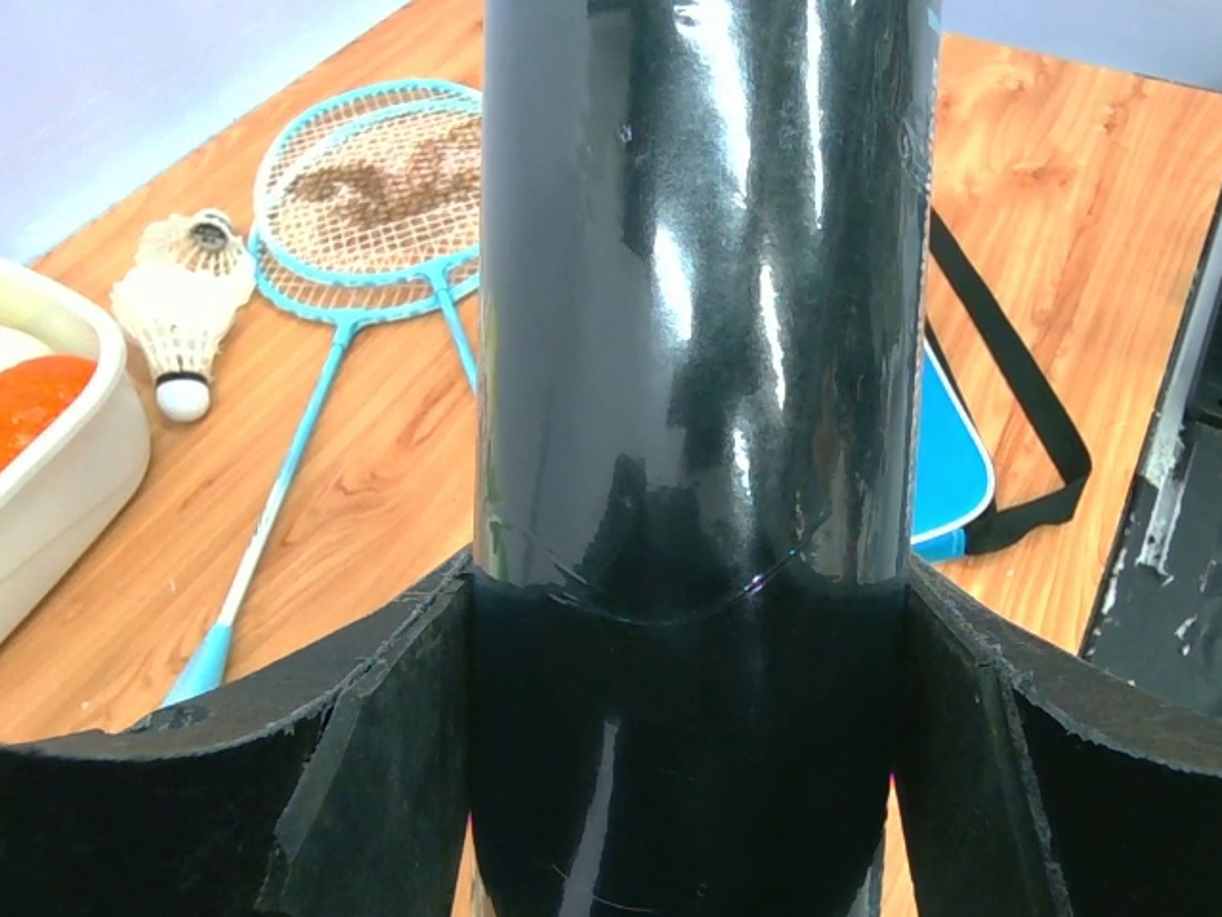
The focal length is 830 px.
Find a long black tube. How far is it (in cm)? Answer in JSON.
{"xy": [713, 125], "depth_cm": 9.2}
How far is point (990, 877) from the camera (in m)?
0.088
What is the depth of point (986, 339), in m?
0.489
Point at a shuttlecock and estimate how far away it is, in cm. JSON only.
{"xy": [184, 291], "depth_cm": 47.2}
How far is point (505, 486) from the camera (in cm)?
10.6
